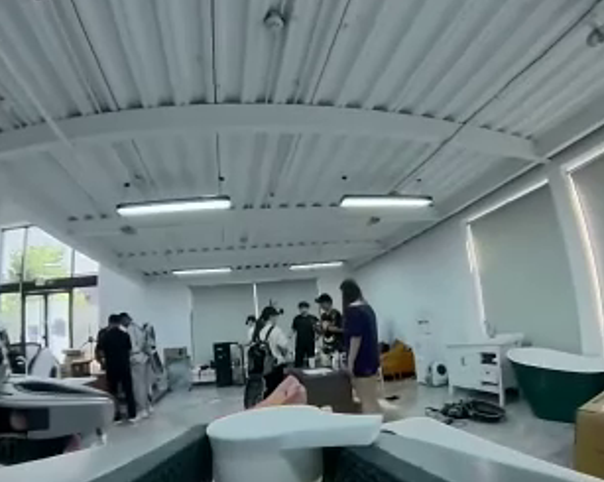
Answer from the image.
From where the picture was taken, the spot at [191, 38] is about 1.51m away.
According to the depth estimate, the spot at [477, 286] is 4.11m from the camera.
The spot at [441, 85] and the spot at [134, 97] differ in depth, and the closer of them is the spot at [134, 97].
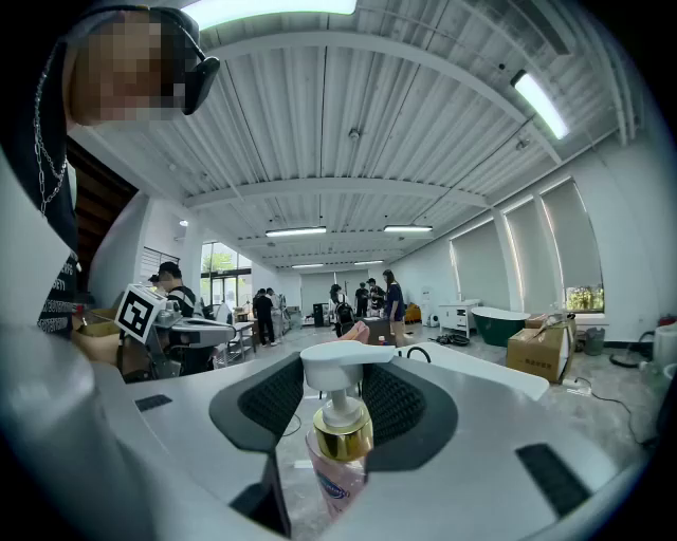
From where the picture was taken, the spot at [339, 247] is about 5.09m away.
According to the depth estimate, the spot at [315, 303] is 5.72m from the camera.
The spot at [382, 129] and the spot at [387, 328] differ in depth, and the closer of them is the spot at [382, 129].
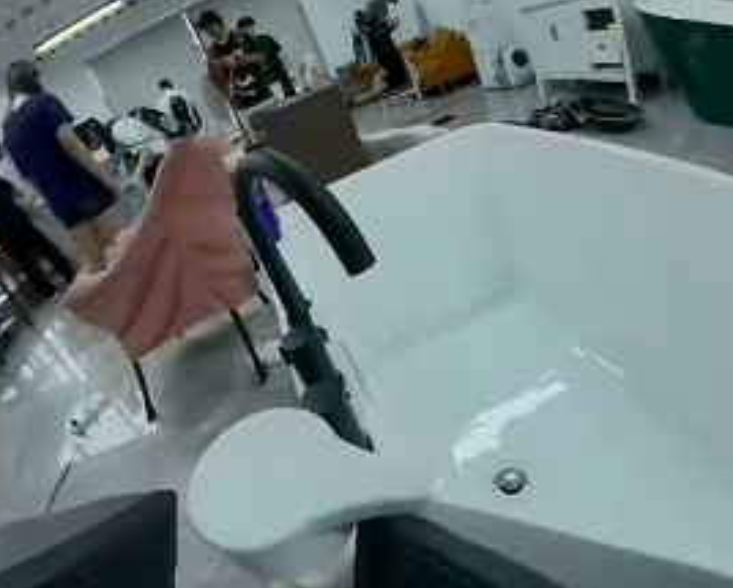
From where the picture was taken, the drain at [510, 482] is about 0.81m away.
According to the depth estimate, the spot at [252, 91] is 3.48m from the camera.
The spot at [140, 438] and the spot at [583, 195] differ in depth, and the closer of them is the spot at [583, 195].
